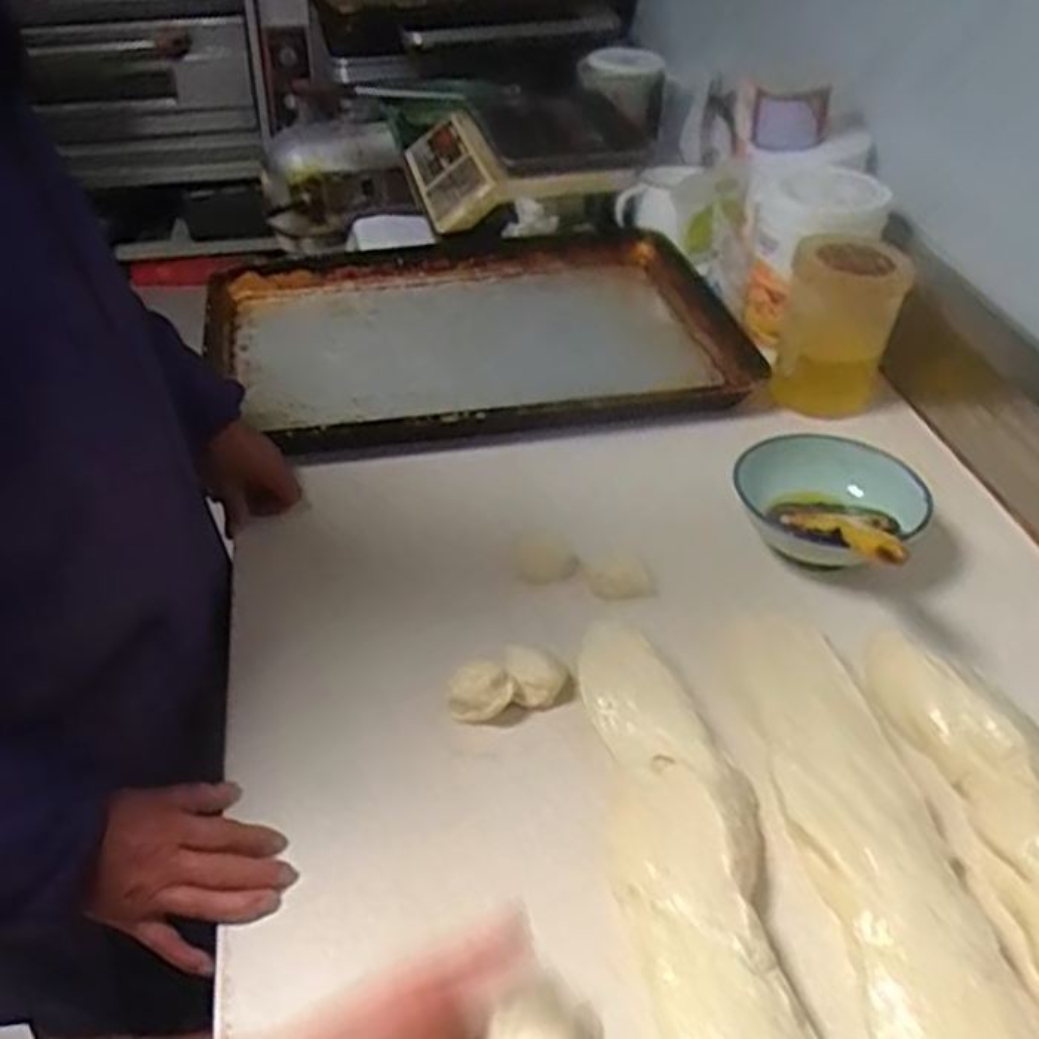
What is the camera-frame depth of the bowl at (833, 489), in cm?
90.9
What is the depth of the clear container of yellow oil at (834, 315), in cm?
104.7
